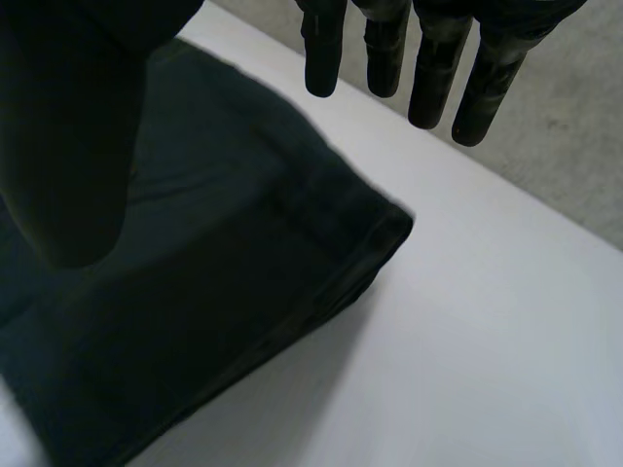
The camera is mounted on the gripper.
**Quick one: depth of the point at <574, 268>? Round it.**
20in.

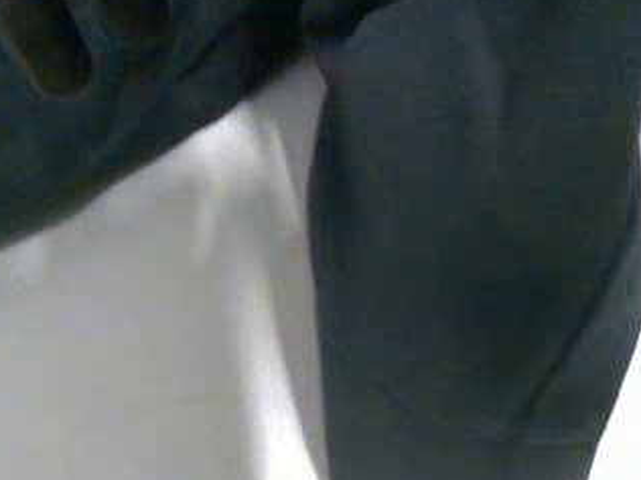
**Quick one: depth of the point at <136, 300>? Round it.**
9in.

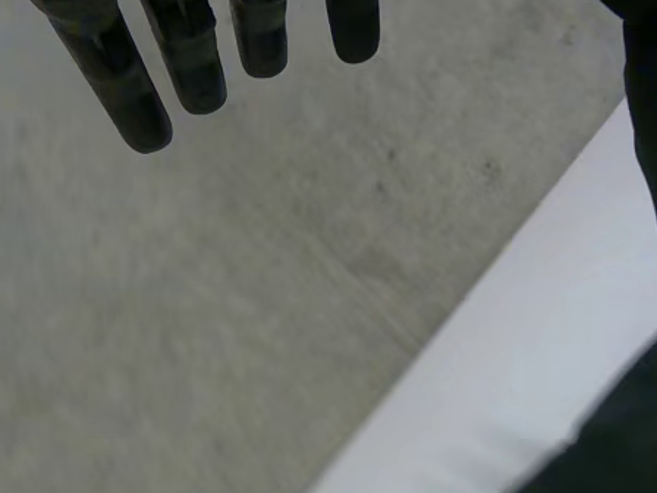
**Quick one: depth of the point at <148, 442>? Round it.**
21in.

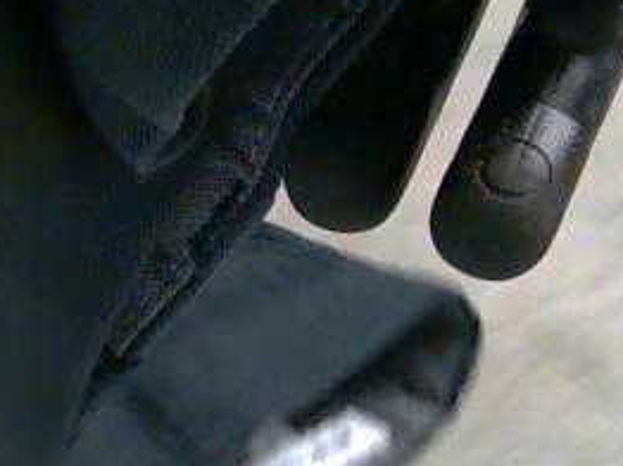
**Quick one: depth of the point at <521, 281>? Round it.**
23in.

